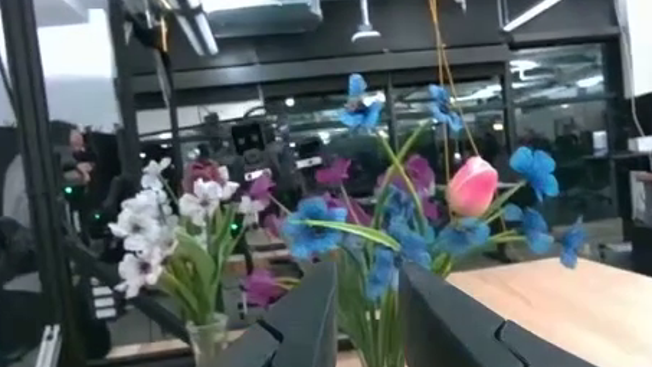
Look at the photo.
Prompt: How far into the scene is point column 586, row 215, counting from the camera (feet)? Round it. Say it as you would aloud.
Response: fourteen feet

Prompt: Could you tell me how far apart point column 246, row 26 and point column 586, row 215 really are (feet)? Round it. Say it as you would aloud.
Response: eleven feet

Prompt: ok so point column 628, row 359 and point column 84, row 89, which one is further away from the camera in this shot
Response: point column 84, row 89

